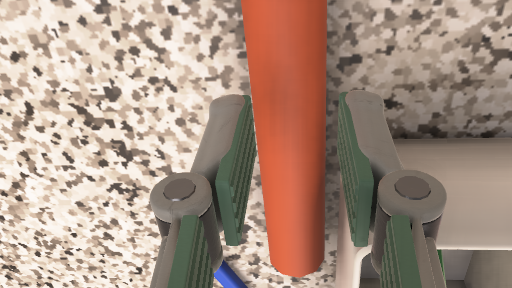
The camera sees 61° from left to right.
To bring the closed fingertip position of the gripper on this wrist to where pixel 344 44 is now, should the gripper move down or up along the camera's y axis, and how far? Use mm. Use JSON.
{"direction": "up", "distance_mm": 45}

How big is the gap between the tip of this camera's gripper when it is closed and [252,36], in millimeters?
48

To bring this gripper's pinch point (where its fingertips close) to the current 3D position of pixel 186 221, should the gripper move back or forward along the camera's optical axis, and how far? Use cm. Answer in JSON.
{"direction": "back", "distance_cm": 3.8}

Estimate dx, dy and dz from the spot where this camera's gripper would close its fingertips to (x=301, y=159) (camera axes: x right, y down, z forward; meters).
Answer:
(0.007, 0.005, 0.051)

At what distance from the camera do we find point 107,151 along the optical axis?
236 mm

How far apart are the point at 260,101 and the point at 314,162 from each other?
3.8 centimetres

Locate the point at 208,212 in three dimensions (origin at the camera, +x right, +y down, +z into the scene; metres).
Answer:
(-0.011, 0.017, 0.105)

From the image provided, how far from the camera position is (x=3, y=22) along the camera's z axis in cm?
19.7

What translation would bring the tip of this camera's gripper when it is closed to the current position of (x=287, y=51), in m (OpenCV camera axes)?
(-0.001, -0.035, 0.019)

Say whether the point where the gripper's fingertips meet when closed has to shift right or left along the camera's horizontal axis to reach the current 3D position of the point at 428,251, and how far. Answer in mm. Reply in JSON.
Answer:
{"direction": "right", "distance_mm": 25}

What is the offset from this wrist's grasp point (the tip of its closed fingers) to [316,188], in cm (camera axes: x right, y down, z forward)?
(1.6, 1.9, 6.5)

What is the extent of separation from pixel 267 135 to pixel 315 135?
0.066 ft

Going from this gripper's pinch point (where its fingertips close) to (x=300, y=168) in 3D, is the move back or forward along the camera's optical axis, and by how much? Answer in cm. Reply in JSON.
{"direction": "forward", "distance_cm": 5.4}

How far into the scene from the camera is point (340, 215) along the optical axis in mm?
230

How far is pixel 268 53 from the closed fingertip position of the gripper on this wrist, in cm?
4.1

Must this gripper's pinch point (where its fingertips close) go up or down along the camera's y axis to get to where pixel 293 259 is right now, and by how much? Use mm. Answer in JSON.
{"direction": "down", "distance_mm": 59}

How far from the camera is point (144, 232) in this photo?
0.273 meters

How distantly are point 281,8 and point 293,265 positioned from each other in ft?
0.458

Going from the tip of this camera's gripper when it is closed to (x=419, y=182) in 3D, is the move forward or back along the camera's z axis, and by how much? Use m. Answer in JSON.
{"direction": "back", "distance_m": 0.036}

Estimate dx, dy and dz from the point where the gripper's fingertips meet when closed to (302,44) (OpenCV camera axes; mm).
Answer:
(4, -37, 19)
